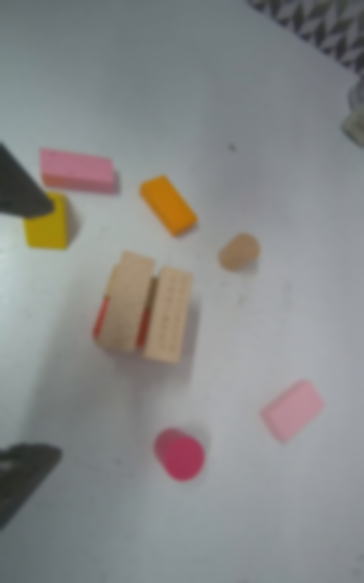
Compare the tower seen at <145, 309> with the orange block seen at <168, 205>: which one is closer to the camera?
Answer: the tower
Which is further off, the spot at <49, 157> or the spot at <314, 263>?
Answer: the spot at <314, 263>
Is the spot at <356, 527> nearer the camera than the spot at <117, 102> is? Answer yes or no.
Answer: yes
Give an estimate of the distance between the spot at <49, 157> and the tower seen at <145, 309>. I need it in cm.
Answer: 16.1 centimeters
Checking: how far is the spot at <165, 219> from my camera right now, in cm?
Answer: 24.1 centimeters
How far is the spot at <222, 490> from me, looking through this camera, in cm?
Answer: 17.7 centimeters
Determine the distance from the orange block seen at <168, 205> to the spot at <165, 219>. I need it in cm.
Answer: 1.3 centimeters
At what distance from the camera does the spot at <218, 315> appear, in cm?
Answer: 23.5 centimeters
